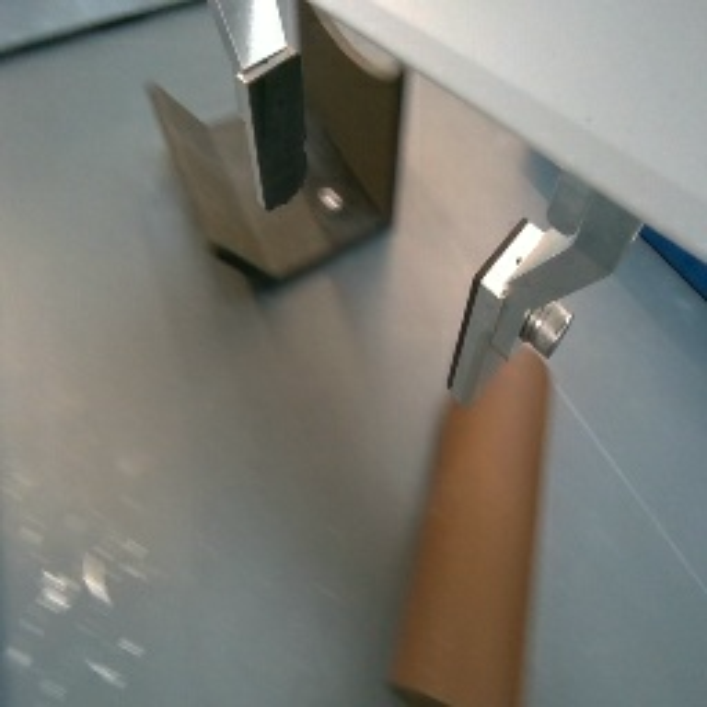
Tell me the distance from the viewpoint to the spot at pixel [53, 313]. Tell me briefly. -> About 0.228 metres from the camera.
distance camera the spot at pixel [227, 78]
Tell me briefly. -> Roughly 0.328 metres.
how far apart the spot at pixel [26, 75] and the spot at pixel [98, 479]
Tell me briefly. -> Straight line: 0.285 metres.
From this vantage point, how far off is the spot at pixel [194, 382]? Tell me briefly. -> It's roughly 0.209 metres from the lens.
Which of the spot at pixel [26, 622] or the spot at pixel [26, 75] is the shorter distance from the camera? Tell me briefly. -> The spot at pixel [26, 622].
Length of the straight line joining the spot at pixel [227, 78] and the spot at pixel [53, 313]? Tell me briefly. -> Straight line: 0.186 metres.
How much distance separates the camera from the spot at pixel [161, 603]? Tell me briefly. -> I'd estimate 0.165 metres.
